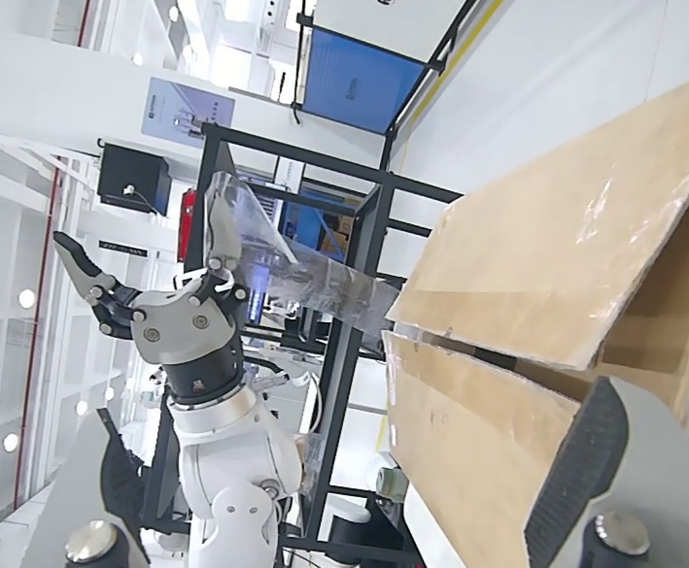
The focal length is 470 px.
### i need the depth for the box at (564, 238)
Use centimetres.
21.1

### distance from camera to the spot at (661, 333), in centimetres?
16.3

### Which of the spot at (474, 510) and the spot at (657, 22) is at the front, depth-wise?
spot at (474, 510)

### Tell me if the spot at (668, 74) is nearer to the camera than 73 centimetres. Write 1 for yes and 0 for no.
0

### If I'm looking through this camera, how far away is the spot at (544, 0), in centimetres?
222.2

